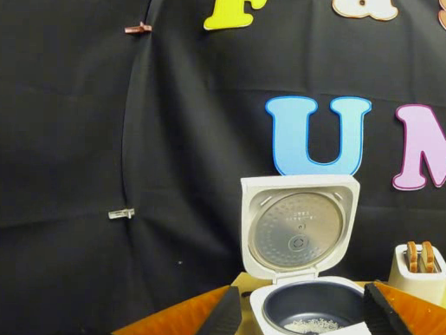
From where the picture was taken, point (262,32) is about 83 cm away.
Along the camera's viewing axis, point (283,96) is 82 cm out.
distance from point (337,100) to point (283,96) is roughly 17 cm
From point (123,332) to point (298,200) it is 44 cm.
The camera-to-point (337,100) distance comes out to 77 cm.
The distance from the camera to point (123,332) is 10 cm.
